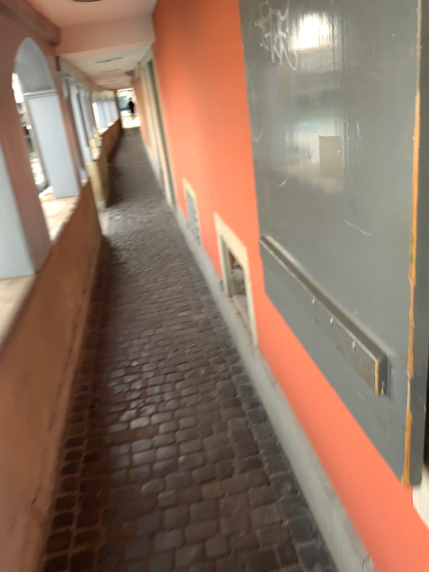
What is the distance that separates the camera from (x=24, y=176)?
2518 millimetres

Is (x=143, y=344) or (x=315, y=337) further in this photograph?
(x=143, y=344)

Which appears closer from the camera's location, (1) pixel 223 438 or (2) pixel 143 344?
(1) pixel 223 438

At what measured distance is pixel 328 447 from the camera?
1531 mm

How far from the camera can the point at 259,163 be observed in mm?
1502

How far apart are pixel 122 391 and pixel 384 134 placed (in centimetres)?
230

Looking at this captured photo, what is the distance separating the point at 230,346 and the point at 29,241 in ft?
4.31

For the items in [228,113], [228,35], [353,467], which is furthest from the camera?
[228,113]

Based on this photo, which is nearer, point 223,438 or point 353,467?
point 353,467

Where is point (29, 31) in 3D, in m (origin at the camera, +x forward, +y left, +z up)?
(3.10, 1.19, 1.60)

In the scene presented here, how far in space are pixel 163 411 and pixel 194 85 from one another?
1.89 metres

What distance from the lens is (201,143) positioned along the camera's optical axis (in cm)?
302

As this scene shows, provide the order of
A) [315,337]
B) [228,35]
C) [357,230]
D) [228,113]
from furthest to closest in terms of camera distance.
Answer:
[228,113]
[228,35]
[315,337]
[357,230]

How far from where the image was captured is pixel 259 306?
220 cm

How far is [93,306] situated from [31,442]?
2.06 metres

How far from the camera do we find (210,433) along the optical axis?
224cm

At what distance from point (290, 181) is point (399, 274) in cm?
48

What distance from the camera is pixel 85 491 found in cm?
202

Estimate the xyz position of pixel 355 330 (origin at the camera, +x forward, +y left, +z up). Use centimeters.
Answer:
(87, -26, -9)

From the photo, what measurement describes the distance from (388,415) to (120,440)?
1.72 m

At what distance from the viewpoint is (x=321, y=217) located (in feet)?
3.14

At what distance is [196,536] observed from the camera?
1722 mm

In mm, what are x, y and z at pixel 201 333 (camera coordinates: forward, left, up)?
(3197, 82, -354)
